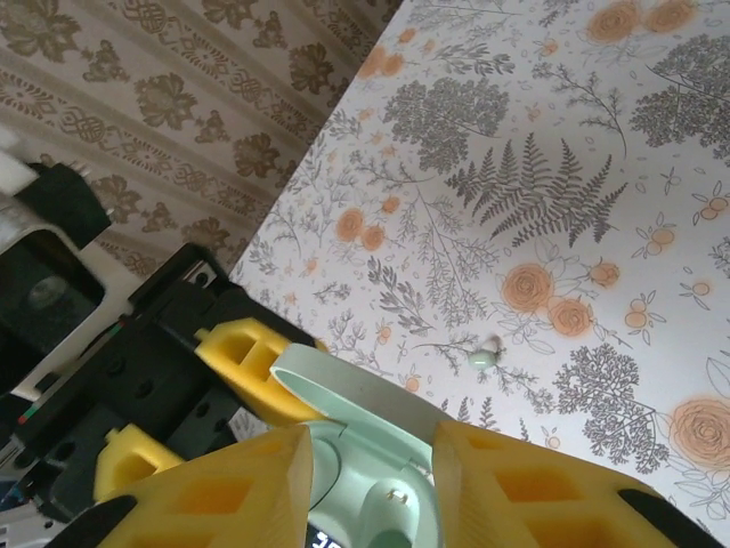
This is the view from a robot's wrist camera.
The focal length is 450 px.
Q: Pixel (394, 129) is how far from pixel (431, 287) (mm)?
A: roughly 198 mm
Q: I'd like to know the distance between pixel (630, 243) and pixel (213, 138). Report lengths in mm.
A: My estimate is 502 mm.
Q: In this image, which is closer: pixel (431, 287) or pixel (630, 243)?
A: Pixel (630, 243).
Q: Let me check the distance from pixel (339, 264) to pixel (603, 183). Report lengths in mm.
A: Approximately 269 mm.
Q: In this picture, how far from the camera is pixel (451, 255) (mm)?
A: The camera is 409 mm from pixel (451, 255).
